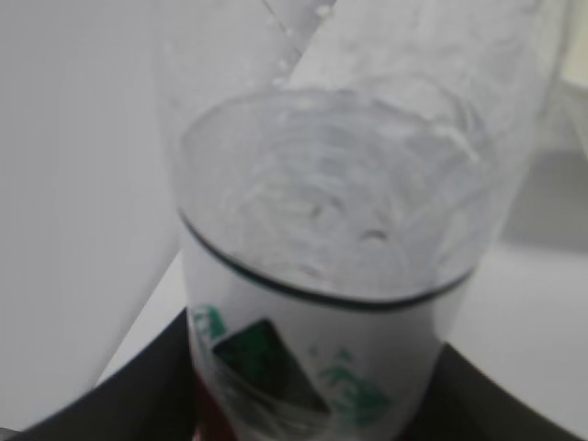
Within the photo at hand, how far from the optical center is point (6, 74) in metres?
0.29

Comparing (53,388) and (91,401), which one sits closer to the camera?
(91,401)

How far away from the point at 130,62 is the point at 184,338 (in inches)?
11.96

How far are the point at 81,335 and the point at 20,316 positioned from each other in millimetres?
48

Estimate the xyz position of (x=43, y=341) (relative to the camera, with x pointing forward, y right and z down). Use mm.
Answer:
(332, -183, 99)

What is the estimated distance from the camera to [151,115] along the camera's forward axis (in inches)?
14.42

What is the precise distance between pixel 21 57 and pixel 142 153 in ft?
0.35

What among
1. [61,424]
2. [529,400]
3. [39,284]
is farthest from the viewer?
[39,284]

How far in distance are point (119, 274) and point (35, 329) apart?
0.07 meters

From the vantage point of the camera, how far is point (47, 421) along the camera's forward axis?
0.225 ft

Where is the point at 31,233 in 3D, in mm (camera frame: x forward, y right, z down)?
(314, -181, 19)

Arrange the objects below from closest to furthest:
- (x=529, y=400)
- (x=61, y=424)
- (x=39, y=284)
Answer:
(x=61, y=424)
(x=529, y=400)
(x=39, y=284)

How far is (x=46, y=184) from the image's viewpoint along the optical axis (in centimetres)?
31.6

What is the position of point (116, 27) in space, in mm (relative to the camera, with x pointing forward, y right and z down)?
(335, -131, -131)

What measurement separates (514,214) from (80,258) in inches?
11.67

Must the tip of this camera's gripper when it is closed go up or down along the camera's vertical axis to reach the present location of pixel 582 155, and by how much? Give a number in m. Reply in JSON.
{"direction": "up", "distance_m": 0.057}

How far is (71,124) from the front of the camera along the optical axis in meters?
0.32

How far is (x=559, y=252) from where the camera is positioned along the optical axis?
213 mm

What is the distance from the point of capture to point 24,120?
0.984 feet

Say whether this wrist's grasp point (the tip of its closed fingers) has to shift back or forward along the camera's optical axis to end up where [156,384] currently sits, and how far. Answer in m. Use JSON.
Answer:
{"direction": "back", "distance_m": 0.041}

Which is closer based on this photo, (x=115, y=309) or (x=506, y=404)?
(x=506, y=404)

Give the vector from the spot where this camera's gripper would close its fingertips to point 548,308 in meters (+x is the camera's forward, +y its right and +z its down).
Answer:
(0.082, 0.111, 0.014)

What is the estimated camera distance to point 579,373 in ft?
0.60

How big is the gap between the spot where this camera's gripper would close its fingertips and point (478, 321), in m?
0.13

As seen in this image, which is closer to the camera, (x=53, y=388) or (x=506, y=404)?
(x=506, y=404)

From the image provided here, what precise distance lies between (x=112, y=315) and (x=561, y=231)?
12.55 inches

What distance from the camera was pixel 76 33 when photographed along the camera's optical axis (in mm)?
315
